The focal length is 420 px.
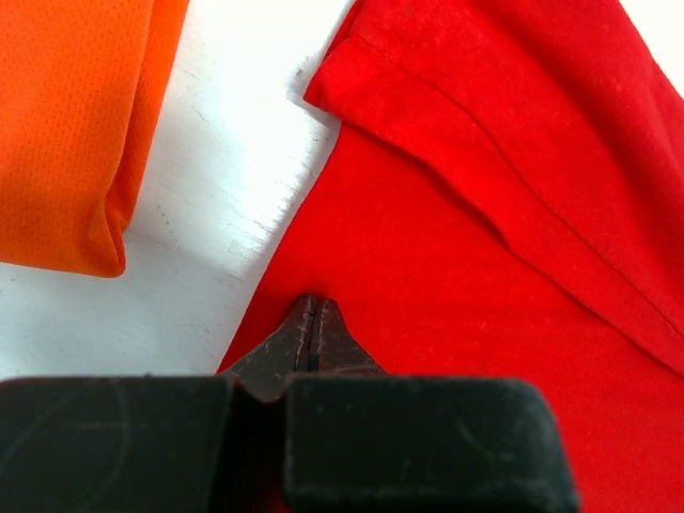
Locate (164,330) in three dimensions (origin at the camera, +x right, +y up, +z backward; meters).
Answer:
(-0.058, -0.024, -0.142)

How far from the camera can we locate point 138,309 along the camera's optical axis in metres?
0.139

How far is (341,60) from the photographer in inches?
5.47

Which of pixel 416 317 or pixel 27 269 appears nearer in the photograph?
pixel 27 269

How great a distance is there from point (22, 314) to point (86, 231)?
5.1 cm

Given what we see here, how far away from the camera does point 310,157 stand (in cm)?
14.7

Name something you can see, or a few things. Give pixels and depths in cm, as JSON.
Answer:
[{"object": "folded orange t-shirt", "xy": [75, 119], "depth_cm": 9.6}]

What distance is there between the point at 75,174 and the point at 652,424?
0.252 m

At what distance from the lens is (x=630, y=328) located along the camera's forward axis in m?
0.179

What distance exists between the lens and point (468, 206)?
159mm

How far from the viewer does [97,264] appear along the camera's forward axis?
11.0 centimetres

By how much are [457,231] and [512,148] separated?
0.038m

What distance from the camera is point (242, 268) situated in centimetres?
14.6

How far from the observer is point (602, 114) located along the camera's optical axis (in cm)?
15.7

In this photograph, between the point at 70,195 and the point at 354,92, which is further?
the point at 354,92

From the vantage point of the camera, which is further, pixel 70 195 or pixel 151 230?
pixel 151 230

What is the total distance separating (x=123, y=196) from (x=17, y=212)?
0.035 metres

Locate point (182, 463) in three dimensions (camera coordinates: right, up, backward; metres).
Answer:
(-0.012, -0.015, -0.032)
